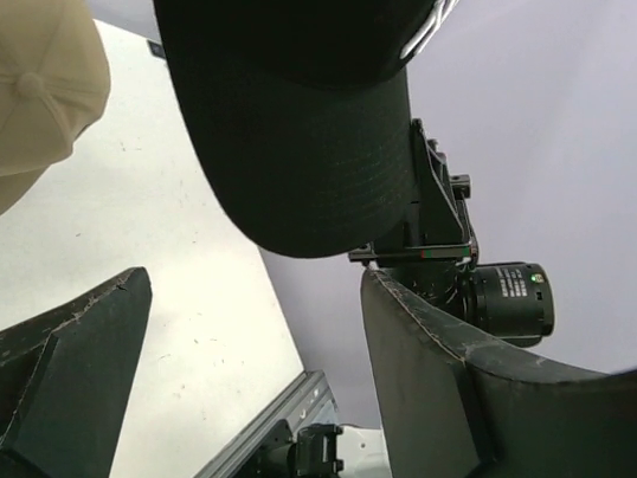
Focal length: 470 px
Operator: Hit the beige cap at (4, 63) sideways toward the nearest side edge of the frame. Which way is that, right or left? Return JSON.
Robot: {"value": "left"}
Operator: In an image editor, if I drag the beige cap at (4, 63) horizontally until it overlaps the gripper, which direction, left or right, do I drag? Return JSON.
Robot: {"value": "right"}
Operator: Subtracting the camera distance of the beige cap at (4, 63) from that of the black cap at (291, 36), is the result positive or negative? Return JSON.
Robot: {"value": "negative"}
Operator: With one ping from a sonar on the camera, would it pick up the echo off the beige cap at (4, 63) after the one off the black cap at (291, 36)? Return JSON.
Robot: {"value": "yes"}
